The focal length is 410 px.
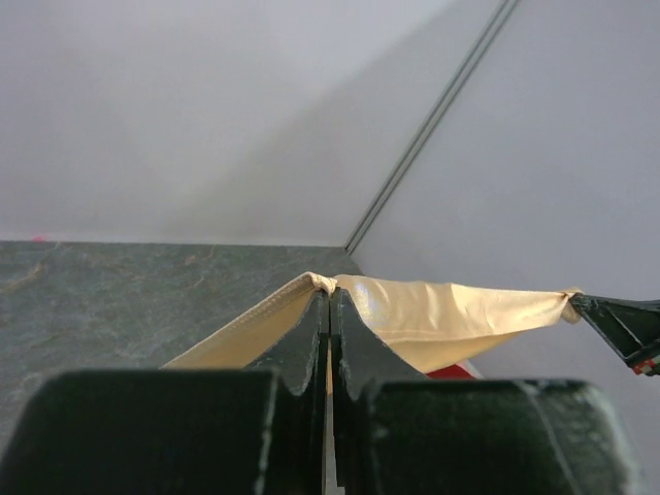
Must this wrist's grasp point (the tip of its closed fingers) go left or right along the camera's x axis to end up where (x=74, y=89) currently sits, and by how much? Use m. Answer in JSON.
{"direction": "left", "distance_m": 0.388}

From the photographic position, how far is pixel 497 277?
91.7 cm

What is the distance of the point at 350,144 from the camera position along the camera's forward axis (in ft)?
3.17

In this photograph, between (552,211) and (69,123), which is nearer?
(69,123)

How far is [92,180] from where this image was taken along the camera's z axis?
2.322ft

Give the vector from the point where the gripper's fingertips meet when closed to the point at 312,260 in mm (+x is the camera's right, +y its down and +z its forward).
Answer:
(-59, 10, 945)

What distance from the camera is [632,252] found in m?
0.73

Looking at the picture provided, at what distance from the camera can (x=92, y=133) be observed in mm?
652

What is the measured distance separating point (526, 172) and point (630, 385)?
455 millimetres

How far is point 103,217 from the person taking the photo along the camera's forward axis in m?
0.77

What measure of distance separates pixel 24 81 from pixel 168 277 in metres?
0.39

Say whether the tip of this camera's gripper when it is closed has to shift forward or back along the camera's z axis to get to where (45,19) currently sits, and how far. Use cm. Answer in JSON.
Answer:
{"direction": "forward", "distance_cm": 37.8}

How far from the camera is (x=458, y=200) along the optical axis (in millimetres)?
992

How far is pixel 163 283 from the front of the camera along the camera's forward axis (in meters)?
0.78

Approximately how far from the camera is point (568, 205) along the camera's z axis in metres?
0.81

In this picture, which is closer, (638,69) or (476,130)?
(638,69)

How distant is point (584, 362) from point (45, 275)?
998 mm

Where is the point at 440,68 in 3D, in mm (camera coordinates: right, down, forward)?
(247, -426, 943)

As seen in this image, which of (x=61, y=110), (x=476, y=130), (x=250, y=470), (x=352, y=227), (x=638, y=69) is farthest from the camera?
(x=352, y=227)

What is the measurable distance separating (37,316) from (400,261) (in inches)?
32.19

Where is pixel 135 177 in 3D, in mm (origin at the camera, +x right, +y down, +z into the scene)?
(-372, -134, 746)

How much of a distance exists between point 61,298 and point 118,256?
14.4 cm

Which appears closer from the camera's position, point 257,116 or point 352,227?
point 257,116

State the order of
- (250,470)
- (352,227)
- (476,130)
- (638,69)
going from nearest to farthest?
(250,470)
(638,69)
(476,130)
(352,227)

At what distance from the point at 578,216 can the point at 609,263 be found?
10.8 centimetres

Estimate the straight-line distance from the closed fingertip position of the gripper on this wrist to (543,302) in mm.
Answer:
346

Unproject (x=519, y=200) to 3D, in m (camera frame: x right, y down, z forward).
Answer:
(0.403, -0.108, 0.882)
